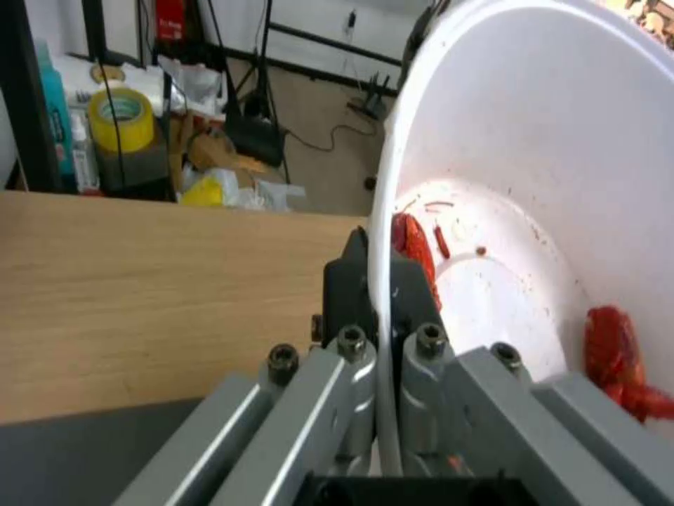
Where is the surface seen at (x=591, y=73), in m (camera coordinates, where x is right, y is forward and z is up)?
(0.140, 0.185, 0.075)

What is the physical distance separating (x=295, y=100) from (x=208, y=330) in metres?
2.396

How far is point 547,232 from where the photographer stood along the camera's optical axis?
0.736 feet

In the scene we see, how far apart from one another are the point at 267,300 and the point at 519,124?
0.392 metres

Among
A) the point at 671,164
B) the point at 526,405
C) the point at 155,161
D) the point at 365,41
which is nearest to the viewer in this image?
the point at 526,405

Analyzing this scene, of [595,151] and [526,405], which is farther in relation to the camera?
[595,151]

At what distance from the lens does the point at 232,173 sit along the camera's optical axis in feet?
5.358

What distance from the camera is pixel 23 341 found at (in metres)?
0.372

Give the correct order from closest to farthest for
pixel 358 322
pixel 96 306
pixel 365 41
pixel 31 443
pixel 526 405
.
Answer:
pixel 526 405
pixel 358 322
pixel 31 443
pixel 96 306
pixel 365 41

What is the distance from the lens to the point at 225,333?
461mm

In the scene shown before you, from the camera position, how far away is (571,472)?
6.1 centimetres

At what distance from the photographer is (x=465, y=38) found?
156mm

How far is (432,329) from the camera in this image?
102 millimetres

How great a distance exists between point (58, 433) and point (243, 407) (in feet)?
1.225

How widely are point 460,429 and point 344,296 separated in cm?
4.8

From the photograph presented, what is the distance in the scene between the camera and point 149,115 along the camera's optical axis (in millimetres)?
780

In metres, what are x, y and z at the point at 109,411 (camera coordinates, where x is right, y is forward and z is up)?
(-0.241, 0.360, -0.124)

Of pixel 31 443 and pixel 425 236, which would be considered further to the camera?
pixel 31 443

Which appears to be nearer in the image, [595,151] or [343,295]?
[343,295]

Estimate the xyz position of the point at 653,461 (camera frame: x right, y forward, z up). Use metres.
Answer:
(0.062, 0.066, -0.030)

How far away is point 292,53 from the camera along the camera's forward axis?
8.873 feet

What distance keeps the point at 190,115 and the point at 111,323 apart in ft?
4.254

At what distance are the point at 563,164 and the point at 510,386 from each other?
180 millimetres
